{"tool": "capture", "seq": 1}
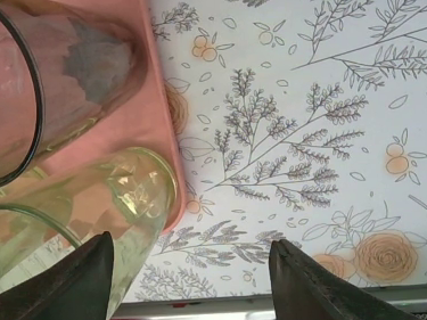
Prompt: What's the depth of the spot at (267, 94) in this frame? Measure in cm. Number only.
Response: 29.0

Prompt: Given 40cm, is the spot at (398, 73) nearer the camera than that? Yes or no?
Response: yes

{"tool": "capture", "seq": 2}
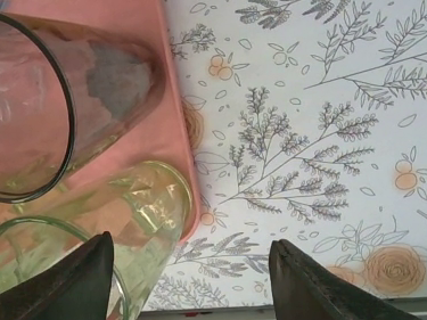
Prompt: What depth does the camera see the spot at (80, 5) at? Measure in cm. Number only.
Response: 31.0

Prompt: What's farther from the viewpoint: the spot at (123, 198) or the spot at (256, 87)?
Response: spot at (256, 87)

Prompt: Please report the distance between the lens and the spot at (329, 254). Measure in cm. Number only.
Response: 31.9

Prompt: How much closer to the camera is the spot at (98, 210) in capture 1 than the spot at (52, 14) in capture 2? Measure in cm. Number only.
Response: 10.2

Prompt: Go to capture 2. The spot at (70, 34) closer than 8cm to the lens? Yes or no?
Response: no

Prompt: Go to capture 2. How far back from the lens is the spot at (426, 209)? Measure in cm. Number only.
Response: 29.3

